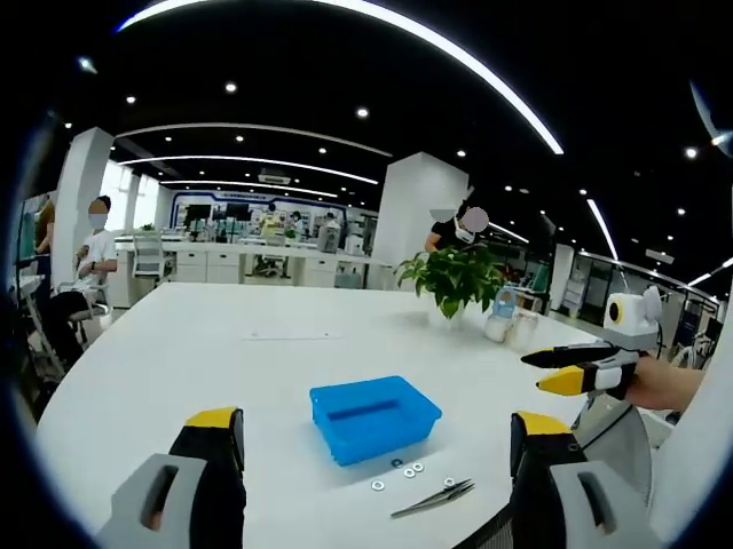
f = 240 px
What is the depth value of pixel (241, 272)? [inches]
102.6
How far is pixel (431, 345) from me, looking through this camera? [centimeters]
71.1
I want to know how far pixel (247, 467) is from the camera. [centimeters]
20.9
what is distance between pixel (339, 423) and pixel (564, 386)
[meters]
0.311
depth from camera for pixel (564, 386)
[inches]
7.5
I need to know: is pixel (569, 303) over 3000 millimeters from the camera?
yep
